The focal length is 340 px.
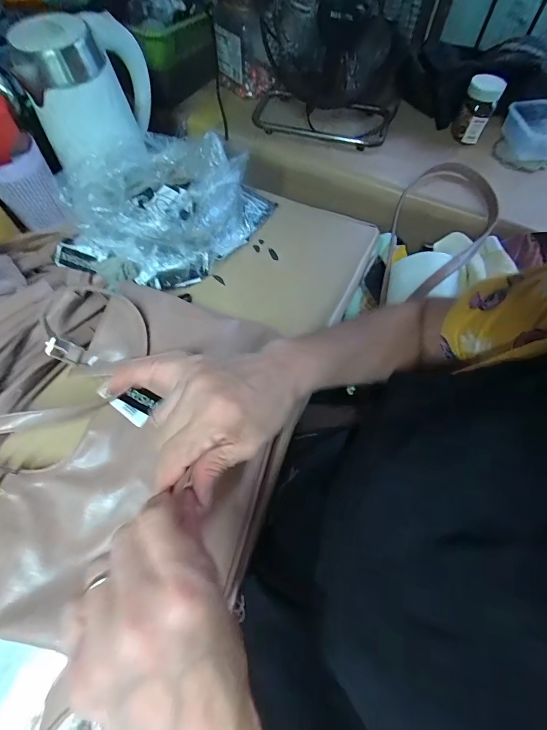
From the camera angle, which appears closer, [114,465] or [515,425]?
[515,425]

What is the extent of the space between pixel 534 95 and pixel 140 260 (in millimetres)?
895

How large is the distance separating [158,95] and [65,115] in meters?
0.343

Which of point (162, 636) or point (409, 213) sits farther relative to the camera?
point (409, 213)

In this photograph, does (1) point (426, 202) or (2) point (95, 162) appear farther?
(1) point (426, 202)

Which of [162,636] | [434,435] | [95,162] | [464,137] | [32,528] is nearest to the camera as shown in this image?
[162,636]

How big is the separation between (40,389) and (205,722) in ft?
1.281

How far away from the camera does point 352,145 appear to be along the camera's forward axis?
0.733 m

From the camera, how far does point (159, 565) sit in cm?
15.9

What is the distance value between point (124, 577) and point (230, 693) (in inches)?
2.94

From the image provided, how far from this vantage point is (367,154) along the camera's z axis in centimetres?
74.0

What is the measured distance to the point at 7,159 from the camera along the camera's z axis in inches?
18.96

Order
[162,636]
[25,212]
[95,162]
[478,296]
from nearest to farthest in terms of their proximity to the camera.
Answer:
1. [162,636]
2. [478,296]
3. [95,162]
4. [25,212]

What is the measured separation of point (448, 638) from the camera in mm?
191

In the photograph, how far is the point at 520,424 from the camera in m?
0.203

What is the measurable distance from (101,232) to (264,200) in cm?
27.2

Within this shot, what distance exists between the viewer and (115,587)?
0.159m

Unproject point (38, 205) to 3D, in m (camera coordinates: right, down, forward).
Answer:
(-0.367, -0.250, 0.538)

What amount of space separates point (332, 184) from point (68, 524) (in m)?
0.753

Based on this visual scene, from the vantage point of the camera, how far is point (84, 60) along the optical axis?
0.486 meters

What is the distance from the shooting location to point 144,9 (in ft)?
2.328

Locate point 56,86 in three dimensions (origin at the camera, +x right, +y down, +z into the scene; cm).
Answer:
(-30.7, -39.3, 48.7)

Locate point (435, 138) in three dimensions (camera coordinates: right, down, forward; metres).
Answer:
(0.365, -0.511, 0.776)
